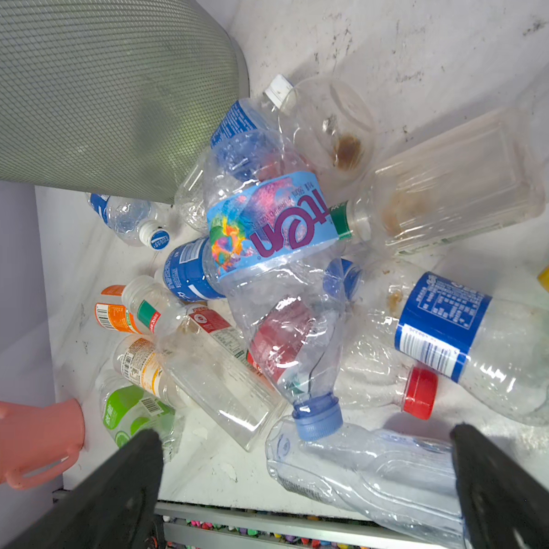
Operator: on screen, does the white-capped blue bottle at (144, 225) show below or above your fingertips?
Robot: The white-capped blue bottle at (144, 225) appears above the fingertips in the picture.
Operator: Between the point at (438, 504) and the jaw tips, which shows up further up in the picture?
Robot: The jaw tips are further up in the picture.
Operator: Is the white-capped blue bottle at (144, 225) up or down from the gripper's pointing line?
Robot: In the end effector's frame, pointing straight at the white-capped blue bottle at (144, 225) requires the gripper to move down.
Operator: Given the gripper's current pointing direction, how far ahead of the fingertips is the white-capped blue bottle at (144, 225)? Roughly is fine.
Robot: Depth-wise, along the approach, the white-capped blue bottle at (144, 225) lies in front of the fingers by 31 cm.
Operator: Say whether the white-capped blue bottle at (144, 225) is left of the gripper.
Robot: yes
